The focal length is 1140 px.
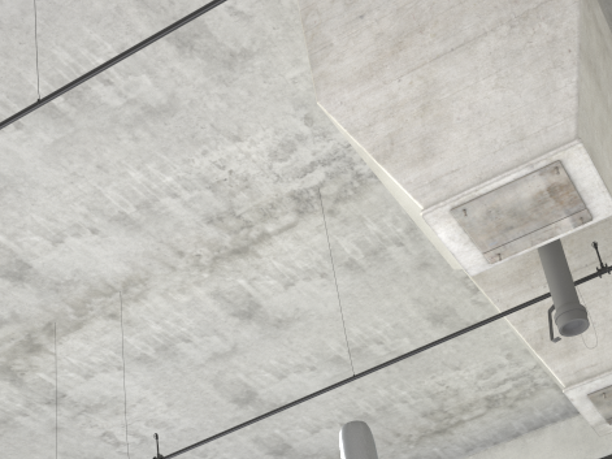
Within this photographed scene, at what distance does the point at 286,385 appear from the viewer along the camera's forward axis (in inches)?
543

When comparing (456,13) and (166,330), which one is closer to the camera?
(456,13)

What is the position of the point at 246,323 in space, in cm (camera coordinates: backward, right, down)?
(-1266, -66, 103)

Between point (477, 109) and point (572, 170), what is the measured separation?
752 mm

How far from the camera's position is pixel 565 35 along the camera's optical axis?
285 inches

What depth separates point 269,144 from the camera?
10571 mm

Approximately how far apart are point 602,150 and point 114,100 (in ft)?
14.4

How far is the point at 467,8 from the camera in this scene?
779cm

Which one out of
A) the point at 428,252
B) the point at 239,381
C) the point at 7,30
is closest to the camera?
the point at 7,30

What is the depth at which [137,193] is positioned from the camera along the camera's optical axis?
35.5 ft

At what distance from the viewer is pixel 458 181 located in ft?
23.2

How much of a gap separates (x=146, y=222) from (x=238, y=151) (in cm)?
126

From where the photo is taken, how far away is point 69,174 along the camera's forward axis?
10.5 m

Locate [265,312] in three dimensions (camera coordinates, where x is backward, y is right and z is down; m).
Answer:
(-12.56, -0.44, 0.91)

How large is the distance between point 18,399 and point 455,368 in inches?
206

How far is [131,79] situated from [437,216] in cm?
367

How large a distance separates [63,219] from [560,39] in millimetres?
5461

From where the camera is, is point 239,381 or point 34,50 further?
point 239,381

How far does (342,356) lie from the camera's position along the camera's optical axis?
13.5 metres

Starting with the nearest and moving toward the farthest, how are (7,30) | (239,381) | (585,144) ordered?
(585,144) < (7,30) < (239,381)

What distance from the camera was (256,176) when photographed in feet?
35.6

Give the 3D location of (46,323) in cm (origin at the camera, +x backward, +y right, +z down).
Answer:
(-1218, -273, 99)

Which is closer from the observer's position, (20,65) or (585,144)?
(585,144)
